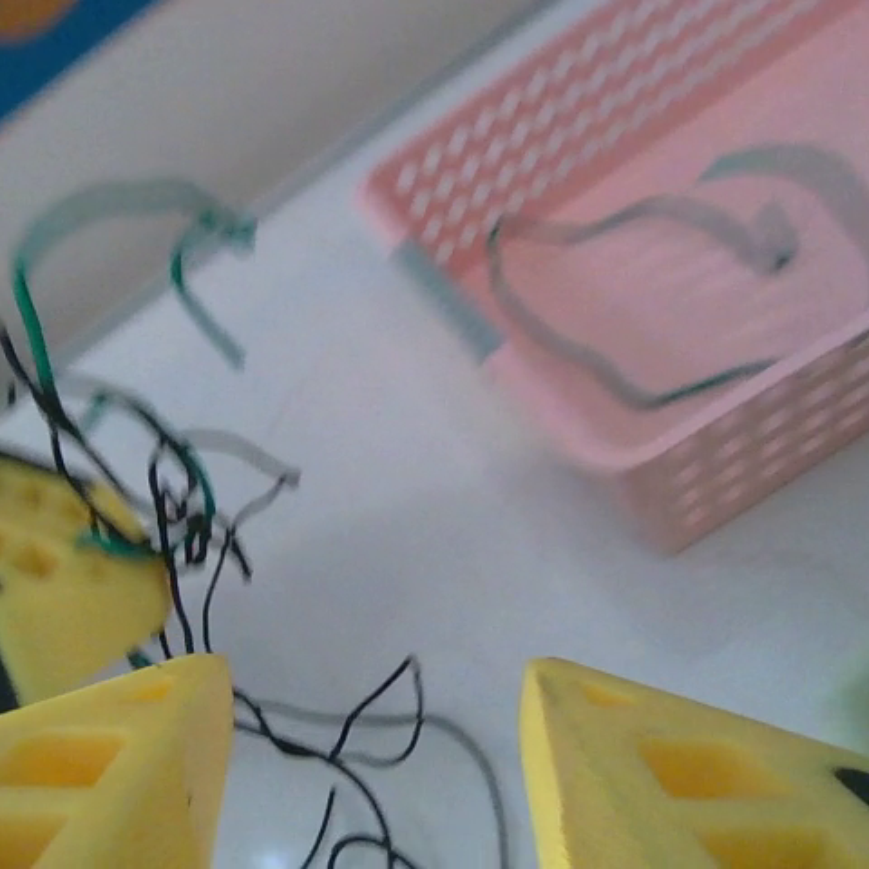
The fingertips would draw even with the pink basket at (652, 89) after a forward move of 32 cm.
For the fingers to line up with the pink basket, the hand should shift 14 cm to the right.
